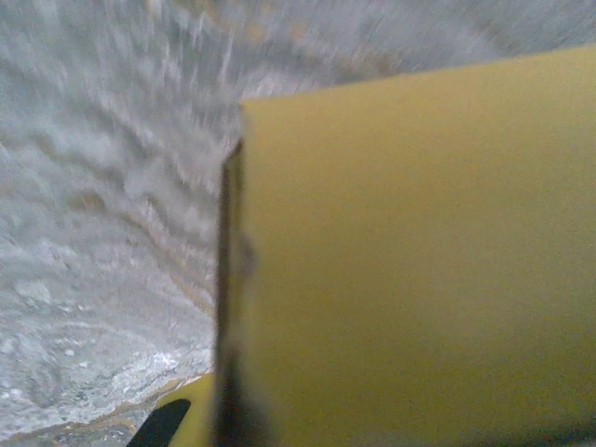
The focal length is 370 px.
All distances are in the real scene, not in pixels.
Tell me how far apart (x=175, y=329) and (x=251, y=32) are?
113mm

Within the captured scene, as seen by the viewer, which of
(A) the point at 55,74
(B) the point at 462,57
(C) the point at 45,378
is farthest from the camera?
(B) the point at 462,57

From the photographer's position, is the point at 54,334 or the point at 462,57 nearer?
the point at 54,334

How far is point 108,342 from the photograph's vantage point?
133 mm

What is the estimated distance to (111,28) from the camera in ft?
0.357

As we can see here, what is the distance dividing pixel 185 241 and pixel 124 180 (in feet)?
0.098

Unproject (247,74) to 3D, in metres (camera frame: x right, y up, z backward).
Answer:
(-0.019, 0.052, -0.127)

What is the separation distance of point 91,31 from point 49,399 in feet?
0.414

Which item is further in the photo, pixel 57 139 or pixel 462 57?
pixel 462 57

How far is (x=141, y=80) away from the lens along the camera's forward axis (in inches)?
4.54

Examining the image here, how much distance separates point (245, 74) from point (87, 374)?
123 mm

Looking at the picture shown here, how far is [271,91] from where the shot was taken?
0.132m

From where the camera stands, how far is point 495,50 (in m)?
0.165

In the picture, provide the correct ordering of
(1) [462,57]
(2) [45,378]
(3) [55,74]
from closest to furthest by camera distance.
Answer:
(3) [55,74] < (2) [45,378] < (1) [462,57]

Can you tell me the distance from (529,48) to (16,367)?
250 mm

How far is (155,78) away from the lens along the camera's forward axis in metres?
0.117

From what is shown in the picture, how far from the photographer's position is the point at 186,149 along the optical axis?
0.126 meters

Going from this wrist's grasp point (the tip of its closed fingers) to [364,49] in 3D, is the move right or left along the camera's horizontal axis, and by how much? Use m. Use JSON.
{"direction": "right", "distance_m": 0.023}

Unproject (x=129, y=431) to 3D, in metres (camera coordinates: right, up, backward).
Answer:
(-0.070, -0.084, -0.146)

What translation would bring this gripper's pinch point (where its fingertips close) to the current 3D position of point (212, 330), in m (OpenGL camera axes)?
(-0.038, -0.008, -0.055)

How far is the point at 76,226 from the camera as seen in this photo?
0.391 ft

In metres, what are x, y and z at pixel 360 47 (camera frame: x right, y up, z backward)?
(0.023, 0.068, -0.140)

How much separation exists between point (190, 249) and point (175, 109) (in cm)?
5.0

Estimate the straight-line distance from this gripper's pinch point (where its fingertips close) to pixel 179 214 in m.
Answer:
0.071

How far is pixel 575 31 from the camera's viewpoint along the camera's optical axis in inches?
7.12

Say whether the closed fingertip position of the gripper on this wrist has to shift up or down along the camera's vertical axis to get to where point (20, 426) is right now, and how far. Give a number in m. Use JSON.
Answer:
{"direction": "down", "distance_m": 0.037}

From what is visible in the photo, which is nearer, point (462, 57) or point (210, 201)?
point (210, 201)
